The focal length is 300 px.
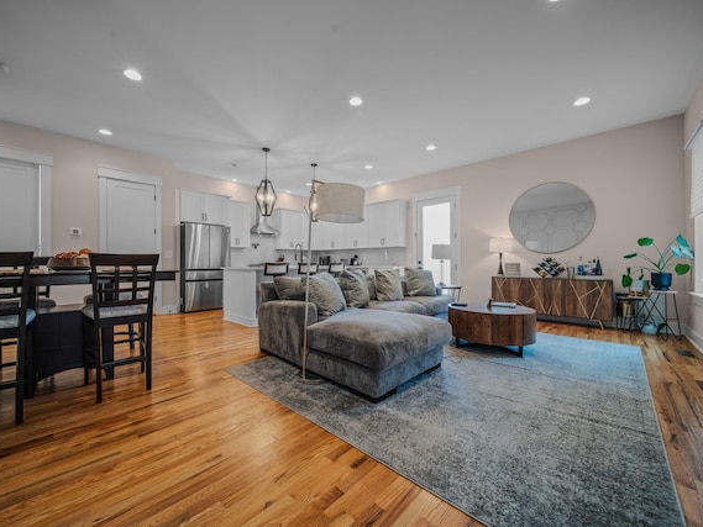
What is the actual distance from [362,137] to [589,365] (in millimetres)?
3830

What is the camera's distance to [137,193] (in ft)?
16.1

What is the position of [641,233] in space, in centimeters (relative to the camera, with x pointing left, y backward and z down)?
(-396, -423, -41)

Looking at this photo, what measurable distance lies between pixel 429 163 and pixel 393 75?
2872 mm

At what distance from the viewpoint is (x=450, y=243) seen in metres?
5.90

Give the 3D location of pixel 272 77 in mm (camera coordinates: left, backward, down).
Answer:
(812, -2977, -1897)

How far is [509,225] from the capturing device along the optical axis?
17.2ft

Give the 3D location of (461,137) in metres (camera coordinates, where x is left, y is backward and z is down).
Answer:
(-1.64, -4.53, -1.90)

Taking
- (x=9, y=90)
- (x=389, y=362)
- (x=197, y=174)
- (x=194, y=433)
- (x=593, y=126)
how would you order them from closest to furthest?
(x=194, y=433)
(x=389, y=362)
(x=9, y=90)
(x=593, y=126)
(x=197, y=174)

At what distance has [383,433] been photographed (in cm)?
164

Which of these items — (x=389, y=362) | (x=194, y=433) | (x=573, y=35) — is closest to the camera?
(x=194, y=433)

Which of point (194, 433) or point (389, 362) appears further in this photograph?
point (389, 362)

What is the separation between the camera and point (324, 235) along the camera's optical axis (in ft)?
26.2

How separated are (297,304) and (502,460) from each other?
5.70 feet

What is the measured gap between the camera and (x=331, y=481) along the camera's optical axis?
1284 millimetres

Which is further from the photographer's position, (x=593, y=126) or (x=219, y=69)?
(x=593, y=126)

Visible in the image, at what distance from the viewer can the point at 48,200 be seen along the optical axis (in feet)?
13.2

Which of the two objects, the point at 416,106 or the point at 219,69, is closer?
the point at 219,69

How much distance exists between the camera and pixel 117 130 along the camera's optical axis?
4095 millimetres

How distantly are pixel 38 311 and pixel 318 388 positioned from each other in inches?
84.8

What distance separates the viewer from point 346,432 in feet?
5.39

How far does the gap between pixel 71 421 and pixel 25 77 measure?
11.5 feet

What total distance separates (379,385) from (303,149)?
4047 millimetres
